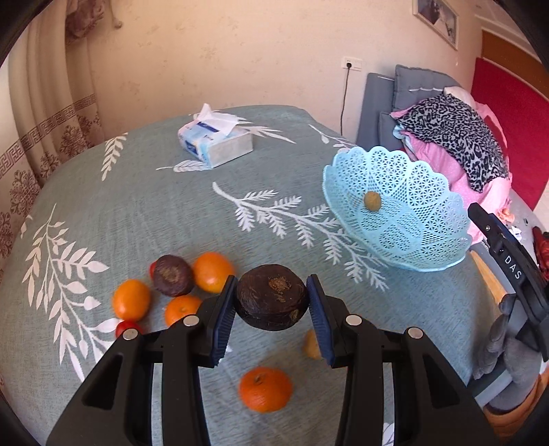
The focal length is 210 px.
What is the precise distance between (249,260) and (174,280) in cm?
8.4

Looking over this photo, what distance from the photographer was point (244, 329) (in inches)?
6.81

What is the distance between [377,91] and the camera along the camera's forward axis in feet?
3.798

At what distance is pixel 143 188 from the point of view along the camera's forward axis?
29.6 centimetres

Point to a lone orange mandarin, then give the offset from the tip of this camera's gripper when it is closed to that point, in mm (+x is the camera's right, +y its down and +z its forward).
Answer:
[266,394], offset (-4, 78, -21)

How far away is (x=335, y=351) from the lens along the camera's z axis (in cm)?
6.4

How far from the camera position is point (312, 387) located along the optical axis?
0.135 metres

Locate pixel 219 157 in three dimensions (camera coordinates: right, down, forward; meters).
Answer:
(-0.088, -0.115, 0.331)

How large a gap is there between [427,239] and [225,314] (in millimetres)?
280

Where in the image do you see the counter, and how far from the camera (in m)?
[144, 192], 0.290 m

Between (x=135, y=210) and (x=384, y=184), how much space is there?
1.262 ft

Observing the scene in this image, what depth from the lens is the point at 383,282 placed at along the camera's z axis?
20.7cm

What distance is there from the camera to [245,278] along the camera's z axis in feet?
0.358

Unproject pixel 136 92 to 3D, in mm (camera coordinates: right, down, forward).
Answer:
(-682, -671, 733)

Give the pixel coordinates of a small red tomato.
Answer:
(122, 326)

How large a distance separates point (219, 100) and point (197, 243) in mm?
1031

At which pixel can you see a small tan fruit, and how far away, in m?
(311, 345), 0.149 m

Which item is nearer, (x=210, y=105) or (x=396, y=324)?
(x=396, y=324)

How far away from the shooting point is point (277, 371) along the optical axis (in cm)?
12.9

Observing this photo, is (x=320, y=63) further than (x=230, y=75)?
Yes

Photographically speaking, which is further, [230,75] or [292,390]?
[230,75]
